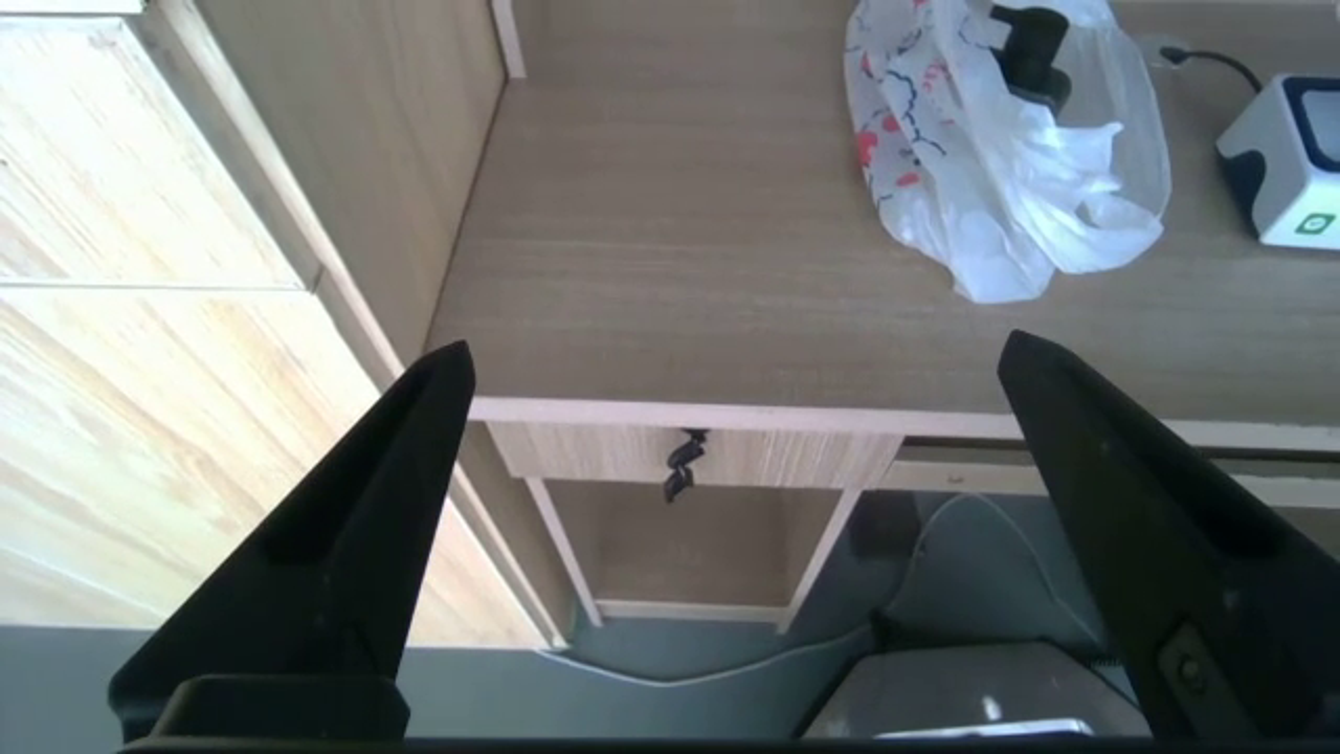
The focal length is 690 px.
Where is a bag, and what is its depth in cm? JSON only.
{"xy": [1020, 195], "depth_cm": 38.6}
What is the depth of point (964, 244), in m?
0.431
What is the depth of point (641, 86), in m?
0.585
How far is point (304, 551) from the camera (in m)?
0.084
